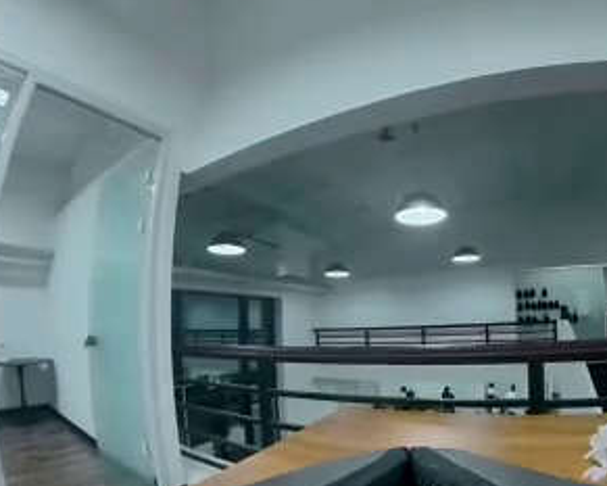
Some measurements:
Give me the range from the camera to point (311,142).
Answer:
198.3 centimetres
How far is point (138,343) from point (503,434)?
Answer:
215.8 centimetres
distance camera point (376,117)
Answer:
169.1 centimetres
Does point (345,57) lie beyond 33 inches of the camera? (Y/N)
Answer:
Y
